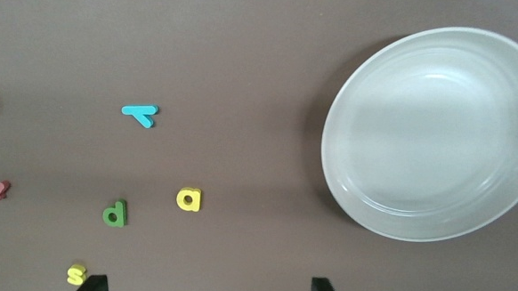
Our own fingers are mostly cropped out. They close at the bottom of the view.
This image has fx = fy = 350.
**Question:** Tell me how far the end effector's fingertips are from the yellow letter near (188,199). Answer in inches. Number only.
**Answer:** 8.6

